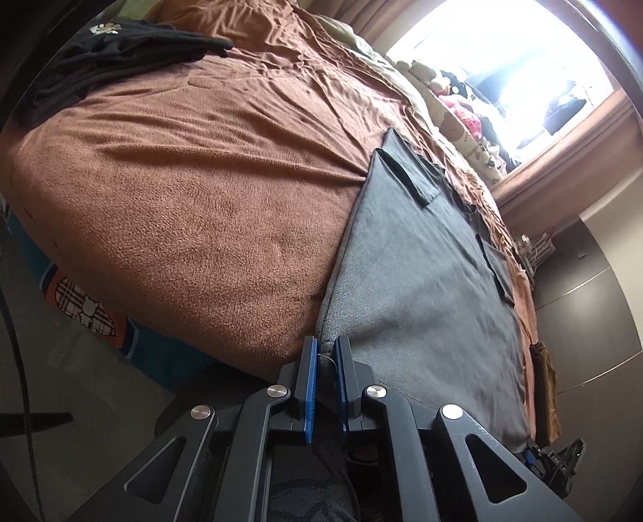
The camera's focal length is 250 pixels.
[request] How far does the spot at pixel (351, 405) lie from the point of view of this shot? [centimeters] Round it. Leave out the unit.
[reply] 7
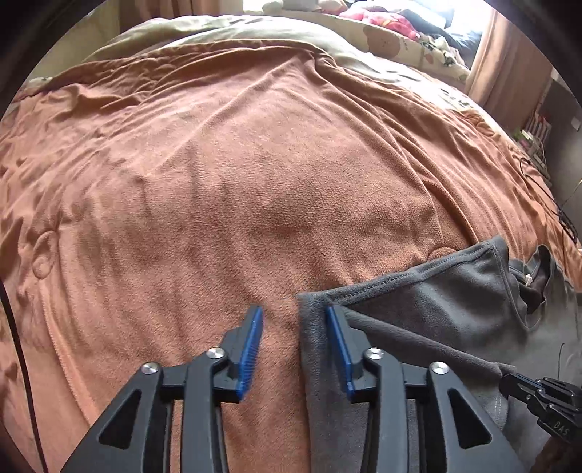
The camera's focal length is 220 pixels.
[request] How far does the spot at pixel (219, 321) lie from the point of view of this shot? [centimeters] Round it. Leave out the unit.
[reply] 14
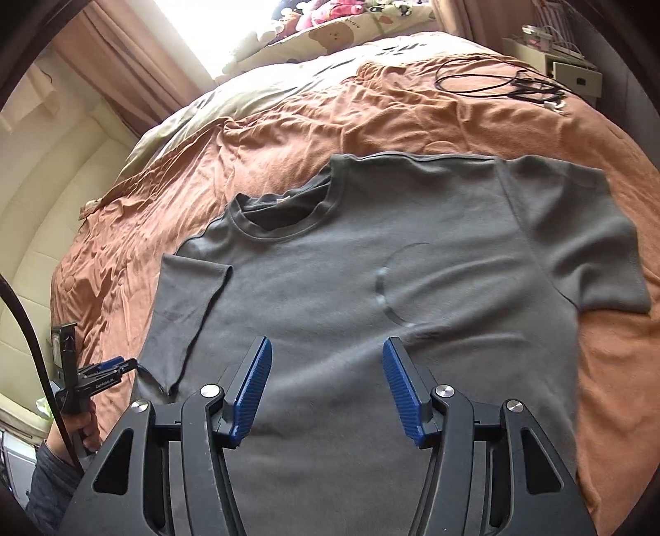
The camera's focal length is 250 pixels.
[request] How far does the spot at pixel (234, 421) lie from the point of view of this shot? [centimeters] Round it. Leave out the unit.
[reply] 7
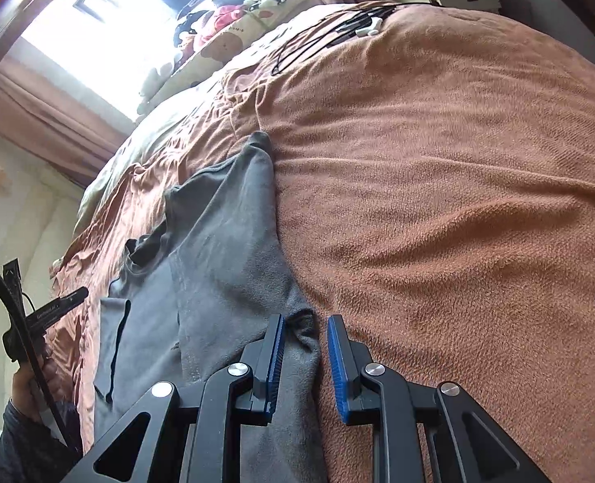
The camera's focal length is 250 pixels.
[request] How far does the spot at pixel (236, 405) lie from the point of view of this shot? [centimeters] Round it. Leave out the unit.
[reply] 7
